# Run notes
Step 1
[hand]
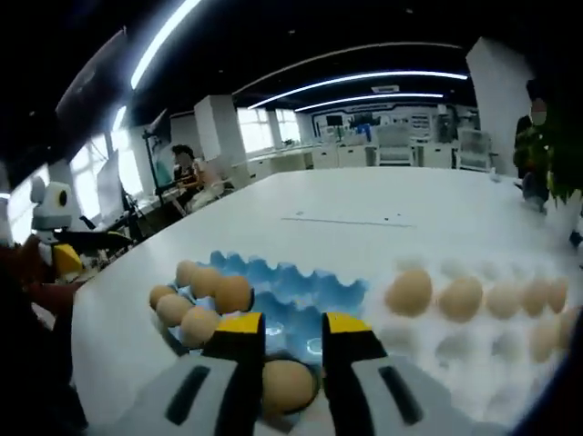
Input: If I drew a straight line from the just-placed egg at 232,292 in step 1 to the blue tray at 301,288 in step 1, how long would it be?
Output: 7.7 cm.
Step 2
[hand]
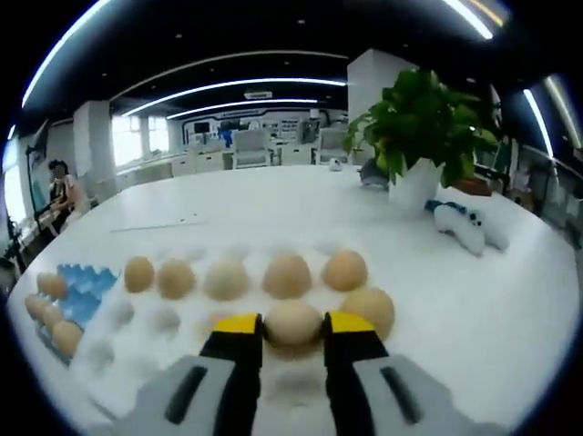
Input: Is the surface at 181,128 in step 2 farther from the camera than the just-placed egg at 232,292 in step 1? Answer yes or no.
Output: Yes.
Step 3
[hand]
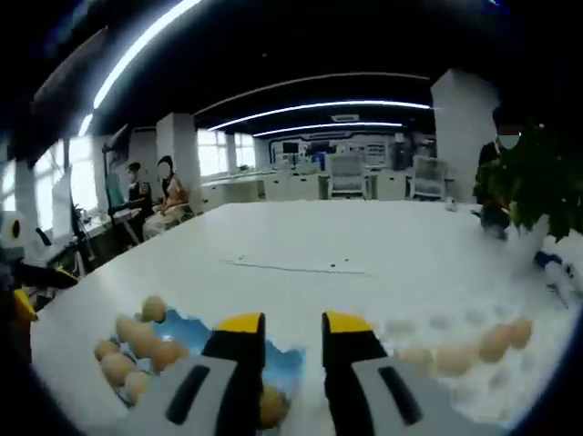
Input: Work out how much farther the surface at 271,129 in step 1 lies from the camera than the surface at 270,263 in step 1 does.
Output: 556.2 cm.
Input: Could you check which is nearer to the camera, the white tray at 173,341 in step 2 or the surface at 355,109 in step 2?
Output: The white tray at 173,341 in step 2.
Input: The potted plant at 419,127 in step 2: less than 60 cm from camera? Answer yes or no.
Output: Yes.
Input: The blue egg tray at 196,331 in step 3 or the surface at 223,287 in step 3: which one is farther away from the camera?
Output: The surface at 223,287 in step 3.
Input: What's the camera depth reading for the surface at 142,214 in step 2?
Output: 40.4 cm.
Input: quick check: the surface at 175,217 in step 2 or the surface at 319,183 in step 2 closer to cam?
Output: The surface at 175,217 in step 2.
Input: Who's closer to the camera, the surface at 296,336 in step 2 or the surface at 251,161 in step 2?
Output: The surface at 296,336 in step 2.
